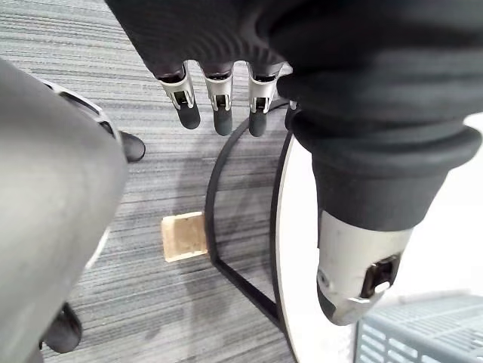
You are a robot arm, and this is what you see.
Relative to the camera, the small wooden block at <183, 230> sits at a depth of 0.571 meters.
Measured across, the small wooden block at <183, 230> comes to 0.101 meters.
